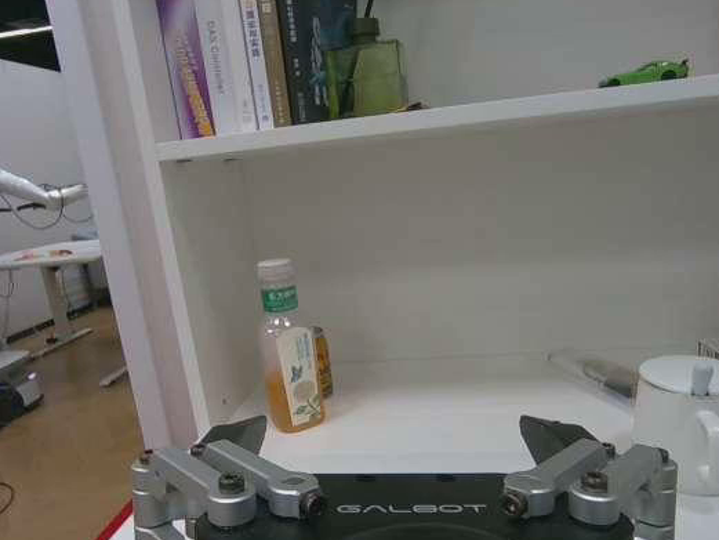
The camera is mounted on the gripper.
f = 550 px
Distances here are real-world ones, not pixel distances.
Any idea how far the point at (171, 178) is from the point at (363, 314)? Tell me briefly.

Roughly 35.3 cm.

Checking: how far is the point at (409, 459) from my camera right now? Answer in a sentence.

The depth is 55.4 cm.

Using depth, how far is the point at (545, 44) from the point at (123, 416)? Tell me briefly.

~256.5 cm

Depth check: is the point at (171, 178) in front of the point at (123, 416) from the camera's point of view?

yes

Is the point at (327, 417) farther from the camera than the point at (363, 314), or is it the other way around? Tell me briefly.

Probably the point at (363, 314).

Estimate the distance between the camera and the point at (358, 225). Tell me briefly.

Roughly 80.5 cm.

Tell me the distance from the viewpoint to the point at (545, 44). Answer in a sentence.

It's 71.8 cm away.

